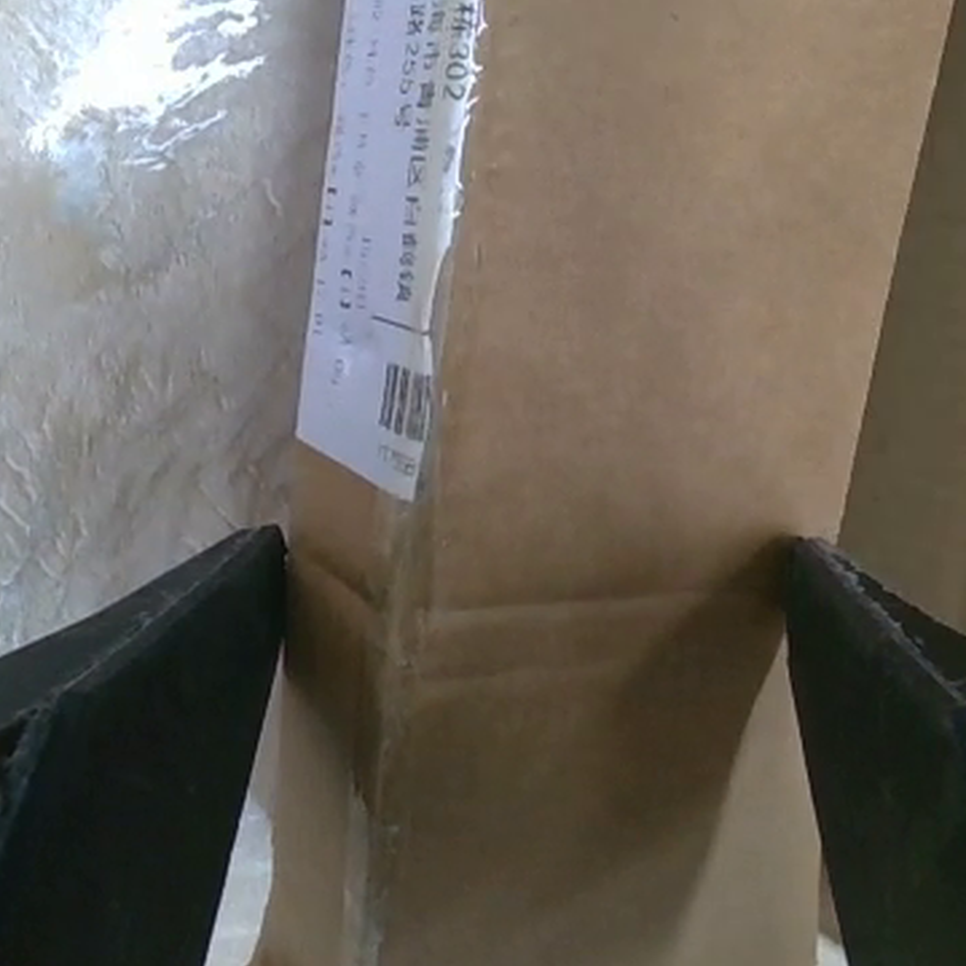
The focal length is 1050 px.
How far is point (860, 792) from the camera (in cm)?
10.7
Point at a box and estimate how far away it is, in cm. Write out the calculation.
Location: (546, 806)
Opposite edges: (313, 334), (861, 403)
Size in pixels = √((861 − 313)² + (403 − 334)²) = 552 px
True size ≈ 7.5 cm
Distance = focal length × true size ÷ size in pixels = 1050 × 7.5 ÷ 552 = 14.3 cm
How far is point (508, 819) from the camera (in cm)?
12.9
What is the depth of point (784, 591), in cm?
14.5
